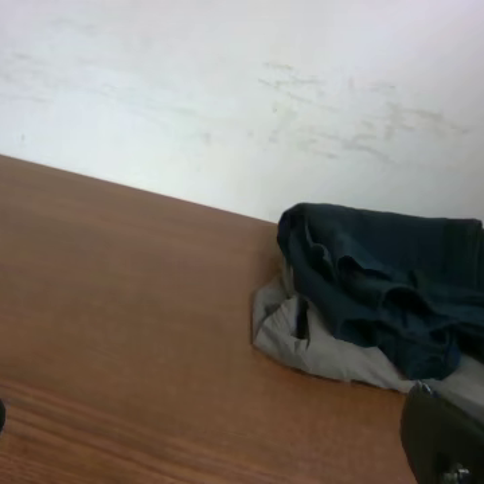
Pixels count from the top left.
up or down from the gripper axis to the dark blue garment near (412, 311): down
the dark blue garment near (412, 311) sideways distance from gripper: 17.2 centimeters to the right
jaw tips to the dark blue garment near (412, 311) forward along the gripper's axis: 22.9 centimeters
